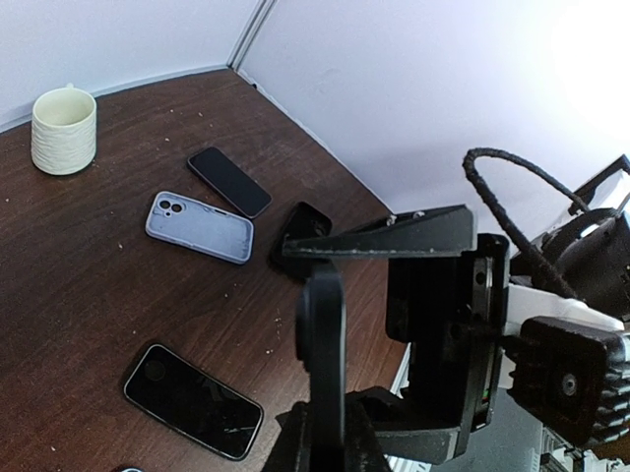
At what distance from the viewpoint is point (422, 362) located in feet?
0.554

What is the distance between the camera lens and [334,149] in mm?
806

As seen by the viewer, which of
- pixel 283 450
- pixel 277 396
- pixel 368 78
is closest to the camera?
pixel 283 450

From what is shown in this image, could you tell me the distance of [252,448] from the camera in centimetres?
31.8

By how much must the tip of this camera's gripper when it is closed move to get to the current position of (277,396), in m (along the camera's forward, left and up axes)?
(0.280, 0.058, -0.130)

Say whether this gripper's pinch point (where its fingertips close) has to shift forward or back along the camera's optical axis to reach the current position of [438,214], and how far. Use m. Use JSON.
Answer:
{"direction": "forward", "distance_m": 0.038}

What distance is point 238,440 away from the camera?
309mm

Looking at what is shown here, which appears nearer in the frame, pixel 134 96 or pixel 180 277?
pixel 180 277

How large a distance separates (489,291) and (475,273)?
0.037ft

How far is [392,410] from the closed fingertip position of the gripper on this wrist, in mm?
82

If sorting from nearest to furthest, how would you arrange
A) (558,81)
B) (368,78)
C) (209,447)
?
(209,447)
(558,81)
(368,78)

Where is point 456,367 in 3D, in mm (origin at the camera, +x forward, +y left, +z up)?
(141, -62, -57)

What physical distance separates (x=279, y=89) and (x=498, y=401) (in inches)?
35.57

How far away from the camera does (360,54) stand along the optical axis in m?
0.653

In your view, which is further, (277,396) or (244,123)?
(244,123)

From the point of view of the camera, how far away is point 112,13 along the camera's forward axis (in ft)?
1.216

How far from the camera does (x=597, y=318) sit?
0.088 meters

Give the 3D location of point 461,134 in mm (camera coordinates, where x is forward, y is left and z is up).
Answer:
(648, -297, 244)

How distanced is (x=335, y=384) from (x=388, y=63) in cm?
72.8

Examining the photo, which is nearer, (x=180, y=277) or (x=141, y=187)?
(x=180, y=277)

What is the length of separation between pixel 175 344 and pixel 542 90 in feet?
2.512

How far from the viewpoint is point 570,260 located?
15.6cm

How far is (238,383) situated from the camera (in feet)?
1.170

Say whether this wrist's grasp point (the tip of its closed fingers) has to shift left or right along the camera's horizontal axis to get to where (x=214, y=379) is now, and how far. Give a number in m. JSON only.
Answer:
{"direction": "left", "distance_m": 0.123}

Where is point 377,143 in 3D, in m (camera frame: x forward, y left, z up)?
(0.747, -0.126, 0.244)

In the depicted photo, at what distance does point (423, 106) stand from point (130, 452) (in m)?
0.771

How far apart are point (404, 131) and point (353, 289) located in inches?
15.34
